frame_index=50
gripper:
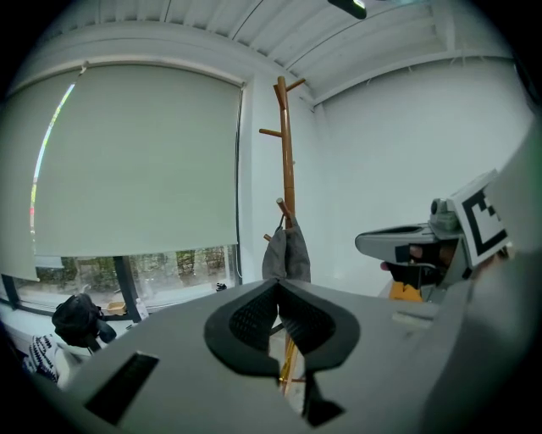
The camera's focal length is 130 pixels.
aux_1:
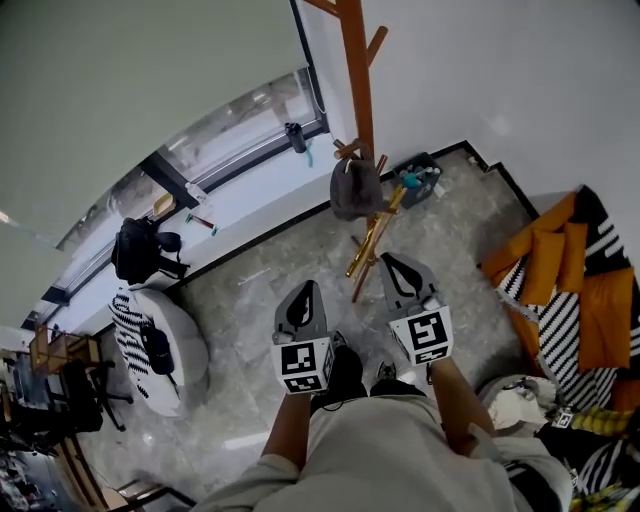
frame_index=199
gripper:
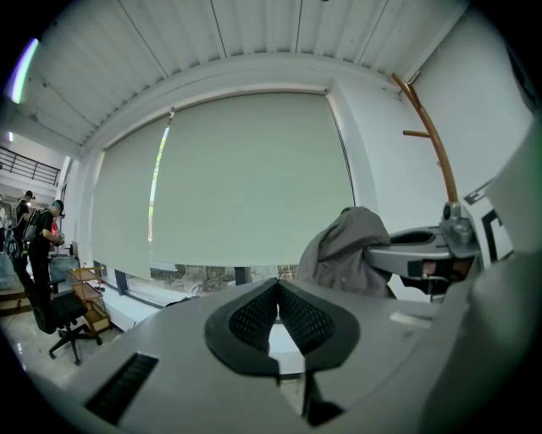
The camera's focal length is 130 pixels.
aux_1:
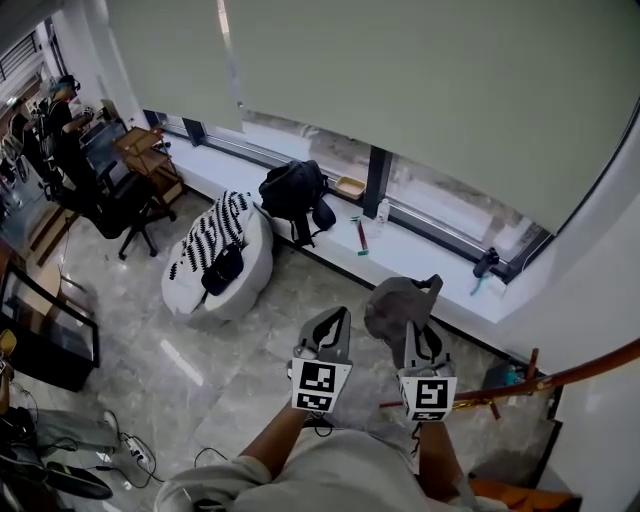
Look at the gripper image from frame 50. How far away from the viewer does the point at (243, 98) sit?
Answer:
104.2 cm
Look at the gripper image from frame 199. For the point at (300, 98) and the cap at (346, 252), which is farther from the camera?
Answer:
the point at (300, 98)
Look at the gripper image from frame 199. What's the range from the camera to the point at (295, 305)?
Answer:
7.7 cm
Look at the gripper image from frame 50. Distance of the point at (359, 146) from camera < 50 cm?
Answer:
no
